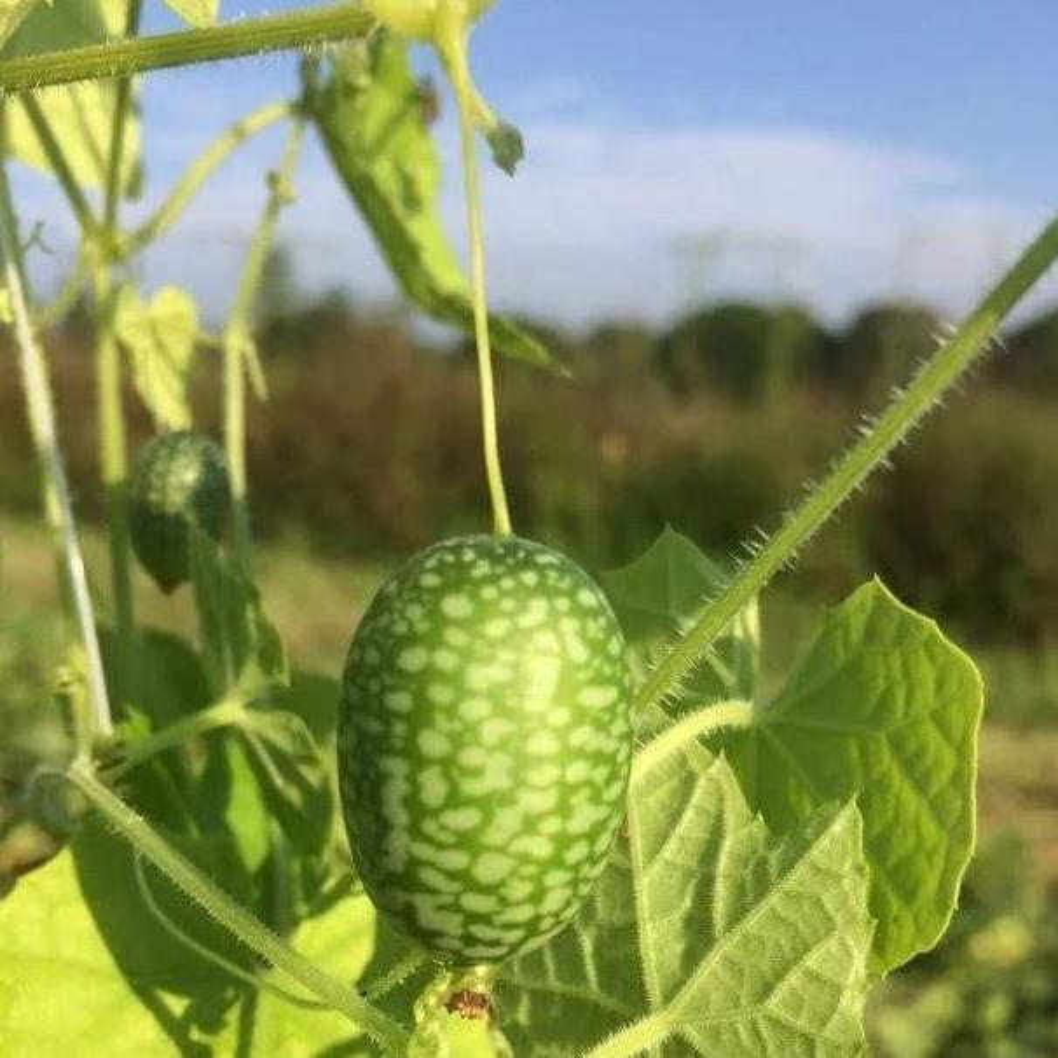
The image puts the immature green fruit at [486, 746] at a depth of 0.172 meters.
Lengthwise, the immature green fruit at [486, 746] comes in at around 0.026 meters.
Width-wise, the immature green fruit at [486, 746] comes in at 0.018 meters.
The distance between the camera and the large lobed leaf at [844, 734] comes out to 0.207 meters.
